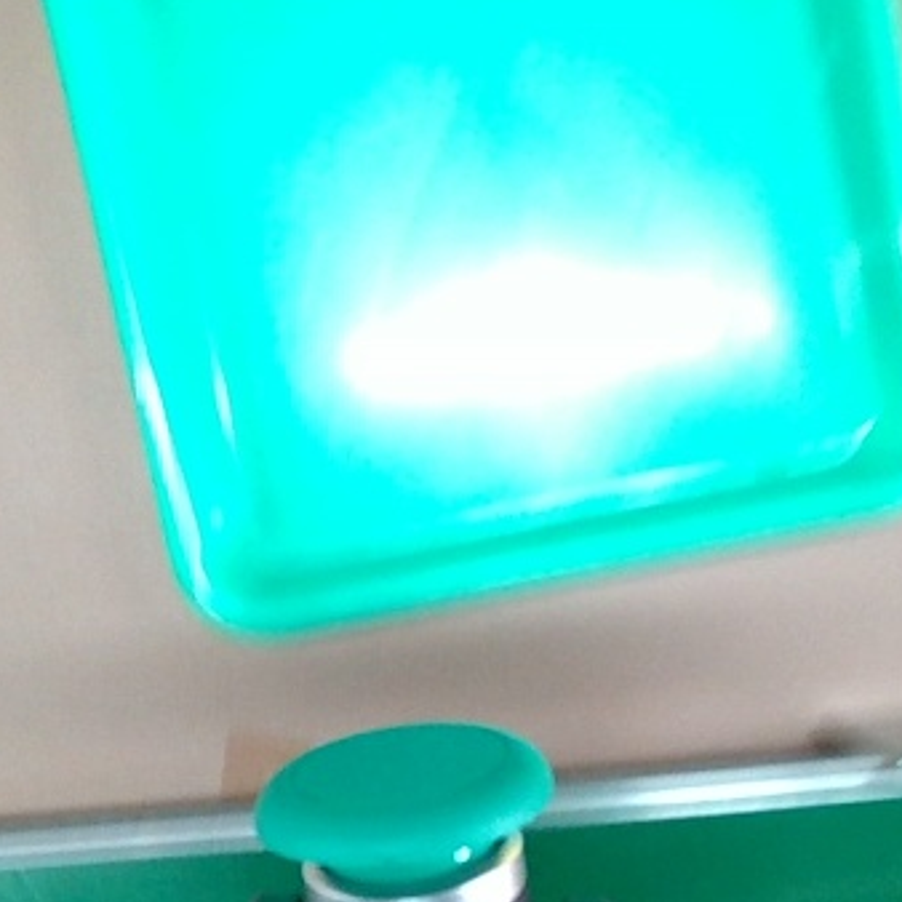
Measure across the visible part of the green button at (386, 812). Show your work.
True span ≈ 3.8 cm
Opposite edges: (259, 834), (551, 785)
Span in pixels = √((551 − 259)² + (834 − 785)²) = 296 px
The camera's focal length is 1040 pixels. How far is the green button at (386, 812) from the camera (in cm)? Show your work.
Depth = focal length × true span / span in pixels = 1040 × 3.8 / 296 = 13.4 cm
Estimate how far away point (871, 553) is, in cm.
34.4
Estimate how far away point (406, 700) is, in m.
0.35
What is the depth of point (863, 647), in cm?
34.7
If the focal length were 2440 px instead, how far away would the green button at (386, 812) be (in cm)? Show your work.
Depth = focal length × true span / span in pixels = 2440 × 3.8 / 296 = 31.3 cm
